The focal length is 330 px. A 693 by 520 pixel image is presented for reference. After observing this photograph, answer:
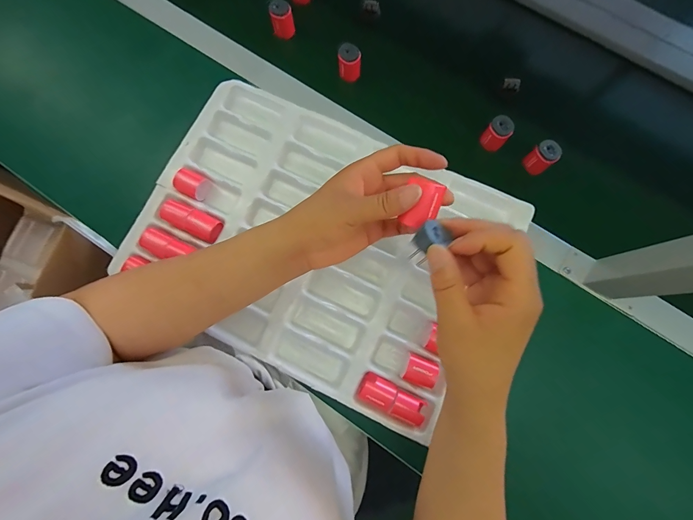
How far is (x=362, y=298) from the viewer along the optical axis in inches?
16.07

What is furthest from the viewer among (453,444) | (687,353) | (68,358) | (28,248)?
(28,248)

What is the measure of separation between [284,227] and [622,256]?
1.245 ft

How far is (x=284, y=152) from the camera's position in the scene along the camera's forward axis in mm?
440

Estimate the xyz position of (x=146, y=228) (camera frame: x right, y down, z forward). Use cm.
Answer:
(-25.5, -4.0, 42.0)

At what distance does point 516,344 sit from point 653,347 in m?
0.35

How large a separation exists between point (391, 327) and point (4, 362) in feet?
1.12

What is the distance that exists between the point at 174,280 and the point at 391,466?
1.456ft

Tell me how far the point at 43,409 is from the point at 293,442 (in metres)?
0.17

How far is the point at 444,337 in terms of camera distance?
0.24 m

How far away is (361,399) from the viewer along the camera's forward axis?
1.233 feet

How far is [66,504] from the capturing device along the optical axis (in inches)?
6.22

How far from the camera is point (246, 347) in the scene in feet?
1.29

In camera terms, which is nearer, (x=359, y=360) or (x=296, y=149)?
(x=359, y=360)

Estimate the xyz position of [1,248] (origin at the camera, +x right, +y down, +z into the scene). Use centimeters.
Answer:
(-66.7, -2.2, 63.6)

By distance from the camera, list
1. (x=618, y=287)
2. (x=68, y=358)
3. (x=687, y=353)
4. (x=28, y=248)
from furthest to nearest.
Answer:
(x=28, y=248)
(x=687, y=353)
(x=618, y=287)
(x=68, y=358)

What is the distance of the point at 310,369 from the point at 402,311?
0.14 meters

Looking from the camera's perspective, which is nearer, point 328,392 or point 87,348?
point 87,348

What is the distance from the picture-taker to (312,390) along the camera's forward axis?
1.257 ft

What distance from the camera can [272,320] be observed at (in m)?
0.40

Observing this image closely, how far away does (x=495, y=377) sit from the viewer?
240 millimetres

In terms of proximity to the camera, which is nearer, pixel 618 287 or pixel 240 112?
pixel 618 287

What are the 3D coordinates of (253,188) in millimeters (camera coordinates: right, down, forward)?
(-123, -94, 434)
